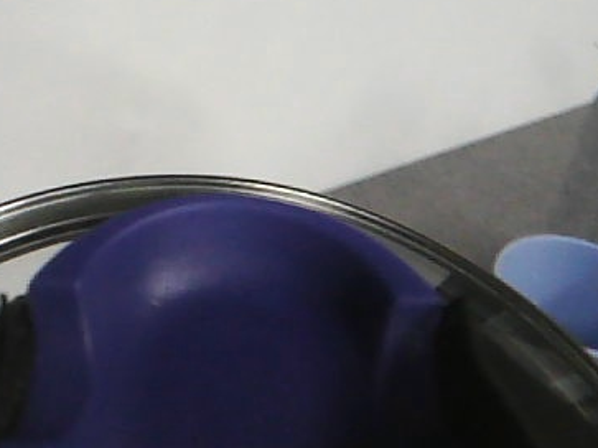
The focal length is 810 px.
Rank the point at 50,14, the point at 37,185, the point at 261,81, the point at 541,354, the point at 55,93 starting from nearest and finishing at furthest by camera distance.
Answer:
the point at 541,354 → the point at 50,14 → the point at 55,93 → the point at 37,185 → the point at 261,81

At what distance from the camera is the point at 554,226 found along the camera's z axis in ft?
2.019

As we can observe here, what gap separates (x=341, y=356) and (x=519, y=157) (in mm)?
598

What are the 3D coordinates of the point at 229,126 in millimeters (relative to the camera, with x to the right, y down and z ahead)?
(-44, -62, 510)

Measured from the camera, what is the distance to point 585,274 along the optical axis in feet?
1.436

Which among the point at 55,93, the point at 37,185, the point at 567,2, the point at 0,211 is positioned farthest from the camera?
the point at 567,2

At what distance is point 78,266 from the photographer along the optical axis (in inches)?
4.36

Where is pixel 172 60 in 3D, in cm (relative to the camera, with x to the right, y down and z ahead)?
(-7.2, -9.3, 45.1)

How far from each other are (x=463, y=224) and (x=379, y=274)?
0.495m

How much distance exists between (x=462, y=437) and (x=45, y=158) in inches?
14.54

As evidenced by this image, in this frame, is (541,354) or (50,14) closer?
(541,354)

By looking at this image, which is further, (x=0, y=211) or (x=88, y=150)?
(x=88, y=150)

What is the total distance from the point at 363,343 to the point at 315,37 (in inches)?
16.45

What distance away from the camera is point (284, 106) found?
20.89 inches

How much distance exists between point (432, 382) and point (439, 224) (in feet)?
1.618

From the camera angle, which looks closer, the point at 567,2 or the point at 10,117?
the point at 10,117

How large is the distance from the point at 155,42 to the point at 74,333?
13.92 inches

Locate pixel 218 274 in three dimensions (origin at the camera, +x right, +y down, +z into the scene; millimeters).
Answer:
(-12, 7, 120)

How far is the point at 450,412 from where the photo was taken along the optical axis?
0.350 feet

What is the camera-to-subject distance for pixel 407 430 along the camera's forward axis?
10.9 centimetres

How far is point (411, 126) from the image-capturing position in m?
0.636

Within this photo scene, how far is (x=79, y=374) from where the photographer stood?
104mm

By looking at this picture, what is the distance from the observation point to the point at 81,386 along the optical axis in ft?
0.338
